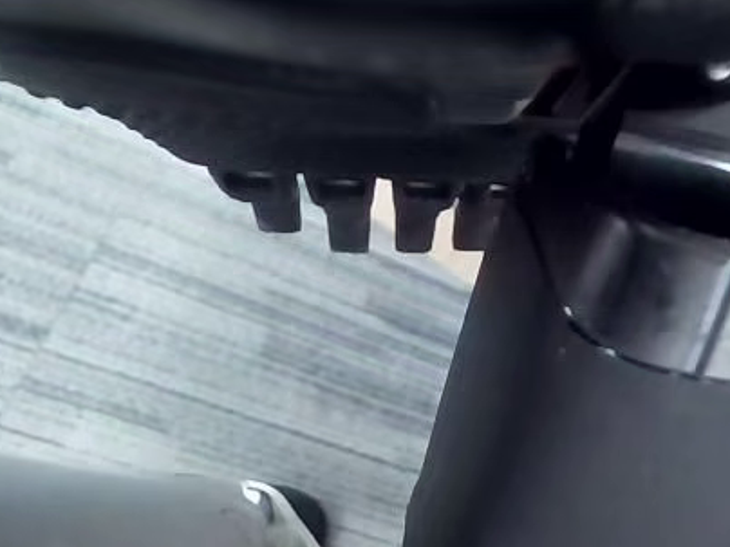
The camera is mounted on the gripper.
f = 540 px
From the lens, the spot at pixel (329,369) is about 50.0 cm away.
The camera depth at the spot at pixel (593,107) is 5.3 cm.
The range from the camera to the spot at pixel (103,215) is 51.3 cm.
distance from the spot at pixel (185,463) to the spot at pixel (49,434) is roughly 10.0 cm
The photo places the spot at pixel (185,463) at a depth of 44.6 cm.
Between the spot at pixel (96,425) and the spot at pixel (320,121), the nearer to the camera turns out to be the spot at pixel (320,121).
Judging by eye, the spot at pixel (49,434) is 43.7 cm from the camera.
